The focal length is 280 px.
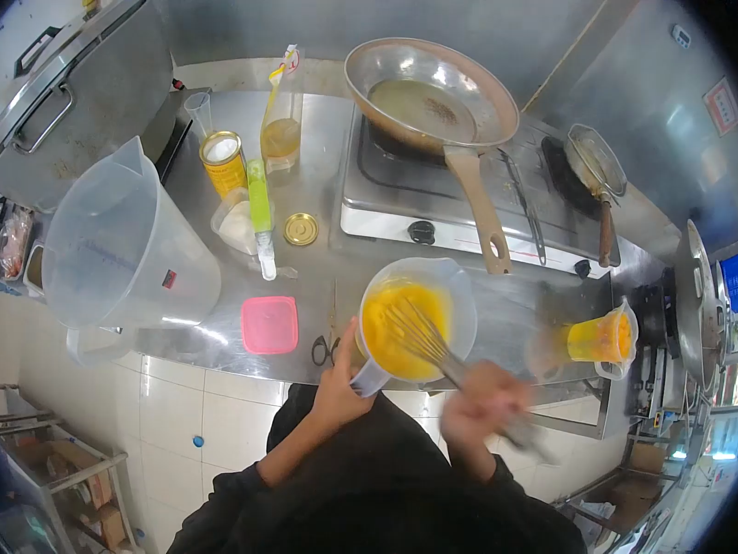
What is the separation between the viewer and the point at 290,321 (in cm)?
46.5

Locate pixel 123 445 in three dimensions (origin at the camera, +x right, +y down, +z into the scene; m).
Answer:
(-1.354, 0.950, 0.911)

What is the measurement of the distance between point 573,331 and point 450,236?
1.286ft

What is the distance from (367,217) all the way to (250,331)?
0.909 feet

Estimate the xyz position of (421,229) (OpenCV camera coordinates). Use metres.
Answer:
(0.090, -0.080, 0.470)

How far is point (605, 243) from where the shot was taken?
414 mm

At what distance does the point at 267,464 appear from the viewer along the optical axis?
29.8cm

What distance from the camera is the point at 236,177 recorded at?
0.440 metres

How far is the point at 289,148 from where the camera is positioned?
0.484 m

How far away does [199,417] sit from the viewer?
1073 mm

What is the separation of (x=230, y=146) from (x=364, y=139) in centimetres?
23.3

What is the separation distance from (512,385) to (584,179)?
528 mm

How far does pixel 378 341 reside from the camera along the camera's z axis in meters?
0.402

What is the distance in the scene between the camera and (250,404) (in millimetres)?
1195

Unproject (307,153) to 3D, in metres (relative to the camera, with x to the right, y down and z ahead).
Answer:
(-0.130, -0.271, 0.569)

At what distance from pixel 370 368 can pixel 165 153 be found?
61.6 cm

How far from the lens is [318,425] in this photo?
32.3cm

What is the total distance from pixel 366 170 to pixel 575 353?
63.9 cm
